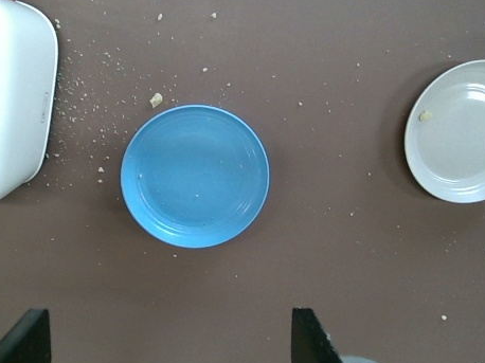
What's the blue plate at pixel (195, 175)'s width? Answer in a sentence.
The blue plate at pixel (195, 175) has a width of 8 in.

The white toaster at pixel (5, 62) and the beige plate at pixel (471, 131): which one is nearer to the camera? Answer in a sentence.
Out of the white toaster at pixel (5, 62) and the beige plate at pixel (471, 131), closest to the camera is the white toaster.

